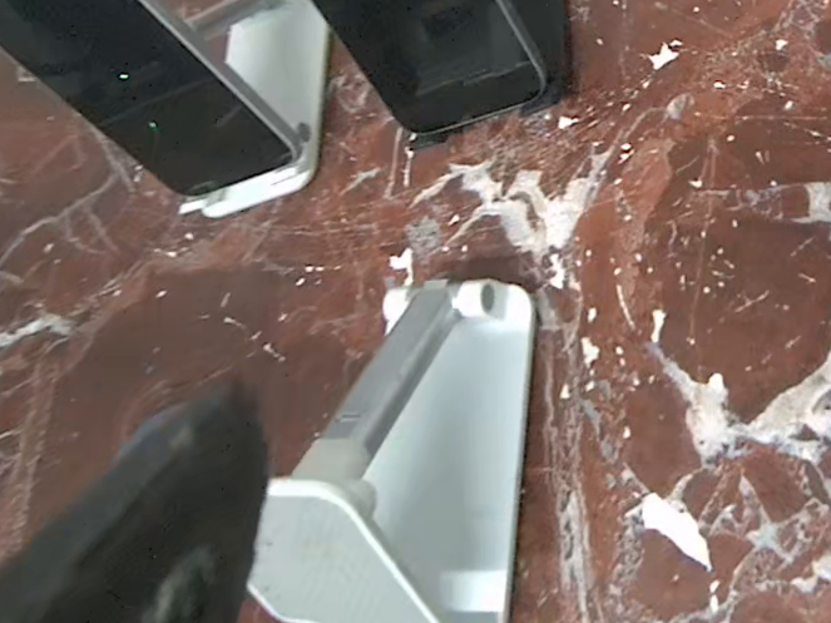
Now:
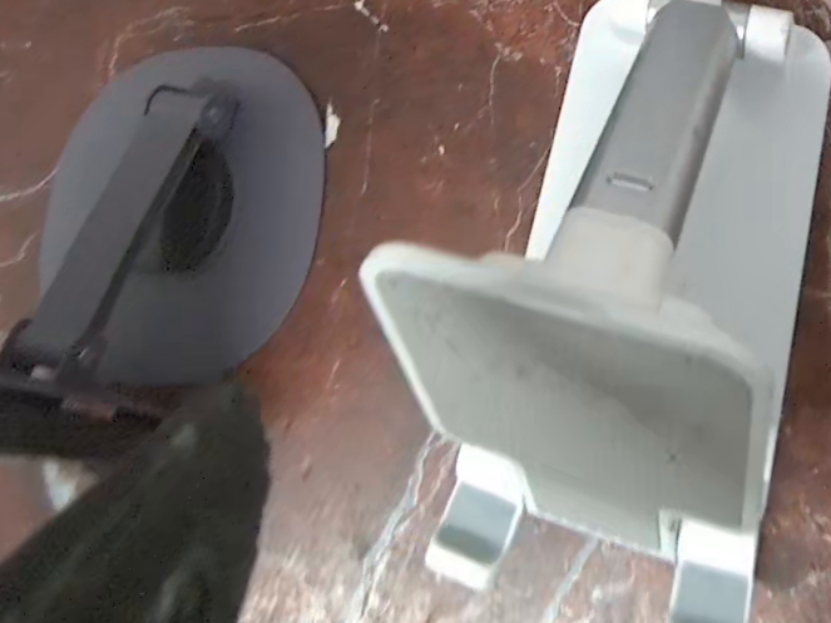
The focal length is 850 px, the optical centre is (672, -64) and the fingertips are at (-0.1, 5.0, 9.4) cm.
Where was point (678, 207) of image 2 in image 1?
[380, 427]
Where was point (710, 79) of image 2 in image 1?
[426, 337]
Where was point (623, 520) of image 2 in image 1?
out of view
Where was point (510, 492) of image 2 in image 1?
out of view
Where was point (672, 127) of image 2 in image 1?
[388, 375]
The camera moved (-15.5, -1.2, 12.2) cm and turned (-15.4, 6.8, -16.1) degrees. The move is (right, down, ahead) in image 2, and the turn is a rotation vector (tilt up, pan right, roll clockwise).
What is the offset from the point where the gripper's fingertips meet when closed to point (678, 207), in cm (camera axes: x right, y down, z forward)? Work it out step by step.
In image 1: (380, 427)
Lens distortion: small
Corrected for the turn = (380, 427) rotated by (15.4, -6.8, 16.1) degrees = (207, 73)
Disparity in x = 207 - 678 = -471 px
Pixels from centre = 207 - 672 = -465 px
Depth = (focal length * move right - pixels from centre * move ahead) / disparity = (850 * (-15.5) - (-465) * 12.2) / (-471) = (-13175 - (-5673)) / (-471) = -7502 / (-471) = 15.9 cm
Right of the camera ~ 0.1 cm
Down from the camera ~ 4.8 cm
From the fingertips = (right, down, depth) - fingertips = (0.1, 4.8, 15.9) - (-0.1, 5.0, 9.4) = (0.2, -0.2, 6.5) cm
If I closed now, would that point be between the fingertips? no
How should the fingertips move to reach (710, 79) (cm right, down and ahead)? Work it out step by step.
In image 1: (426, 337)
Lens distortion: small
Corrected for the turn = (426, 337) rotated by (15.4, -6.8, 16.1) degrees = (267, 6)
Disparity in x = 267 - 710 = -443 px
Pixels from centre = 267 - 672 = -405 px
Depth = (focal length * move right - pixels from centre * move ahead) / disparity = (850 * (-15.5) - (-405) * 12.2) / (-443) = (-13175 - (-4941)) / (-443) = -8234 / (-443) = 18.6 cm
Right of the camera ~ 0.8 cm
Down from the camera ~ 2.9 cm
From the fingertips = (right, down, depth) - fingertips = (0.8, 2.9, 18.6) - (-0.1, 5.0, 9.4) = (0.9, -2.1, 9.2) cm
If I closed now, would that point be between the fingertips? no
